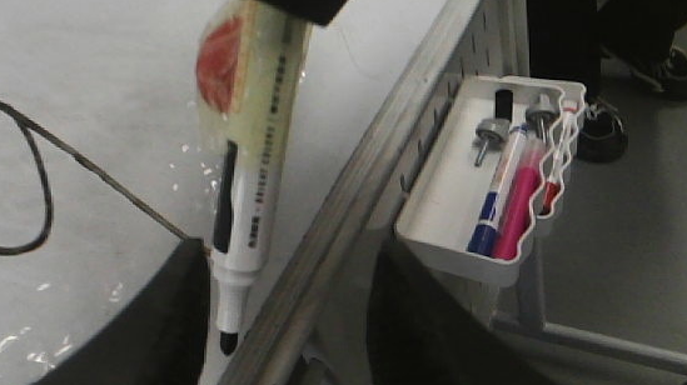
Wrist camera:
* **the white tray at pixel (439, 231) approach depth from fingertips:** 29.7 centimeters.
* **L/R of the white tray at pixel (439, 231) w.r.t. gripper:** Right.
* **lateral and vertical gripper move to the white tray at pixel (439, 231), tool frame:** 11.5 centimeters to the right; 17.4 centimeters down.
